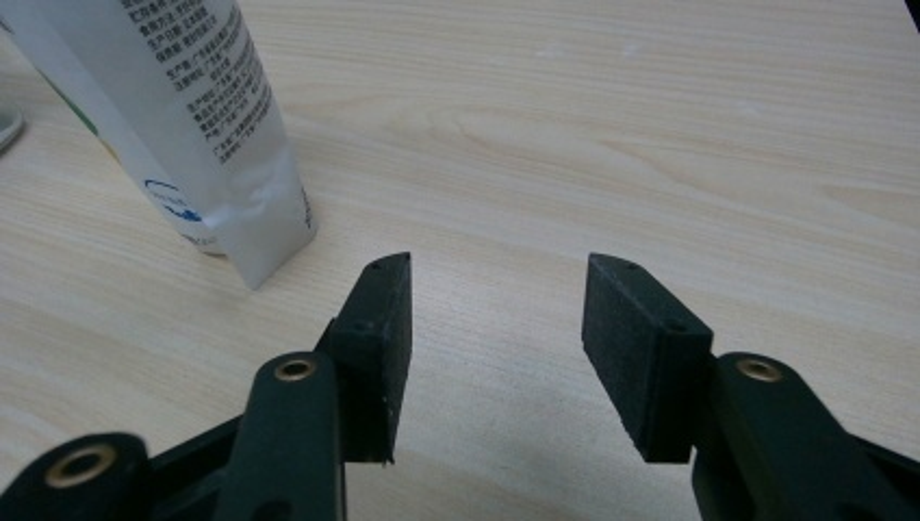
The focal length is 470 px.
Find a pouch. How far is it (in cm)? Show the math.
Location: (205, 120)
Opposite edges: (116, 155), (250, 38)
Span in the image = √((250 − 116)² + (155 − 38)²) = 178 px
Actual span ≈ 4.9 cm
Depth = focal length × actual span ÷ span in the image = 470 × 4.9 ÷ 178 = 12.9 cm
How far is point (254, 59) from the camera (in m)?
0.141
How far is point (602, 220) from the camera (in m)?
0.178
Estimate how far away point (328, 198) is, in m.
0.195
